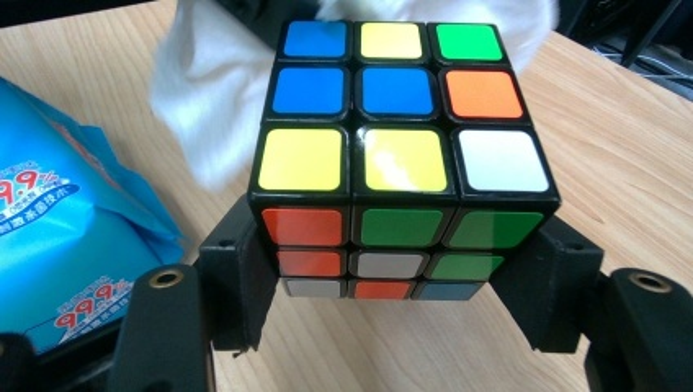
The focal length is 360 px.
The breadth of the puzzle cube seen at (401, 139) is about 5 cm.
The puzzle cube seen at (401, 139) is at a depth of 6 cm.
